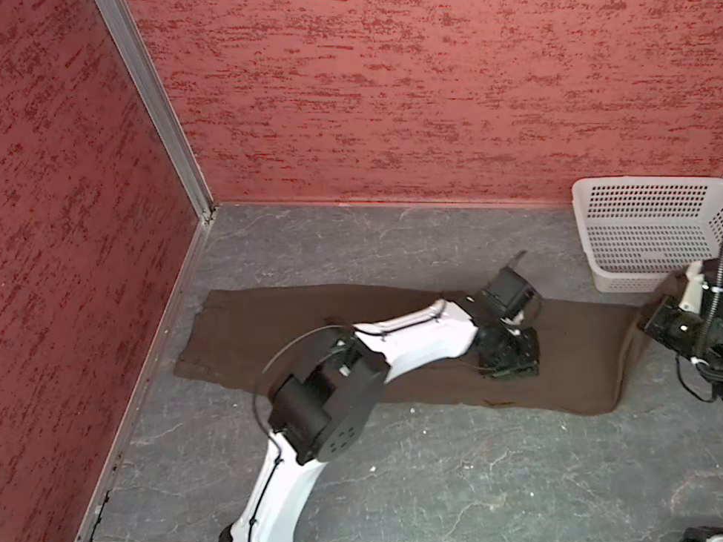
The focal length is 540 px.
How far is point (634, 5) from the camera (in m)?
0.912
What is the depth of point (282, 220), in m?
1.202
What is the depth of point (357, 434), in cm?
57.6
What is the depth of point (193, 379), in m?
0.950
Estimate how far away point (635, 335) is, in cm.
88.0
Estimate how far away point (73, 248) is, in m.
0.829
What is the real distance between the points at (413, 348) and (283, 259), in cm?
60.7
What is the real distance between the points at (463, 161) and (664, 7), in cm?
47.1
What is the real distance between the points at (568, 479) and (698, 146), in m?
0.744
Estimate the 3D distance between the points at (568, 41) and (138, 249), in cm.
87.9
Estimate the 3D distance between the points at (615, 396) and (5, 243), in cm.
92.6
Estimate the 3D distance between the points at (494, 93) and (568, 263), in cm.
38.8
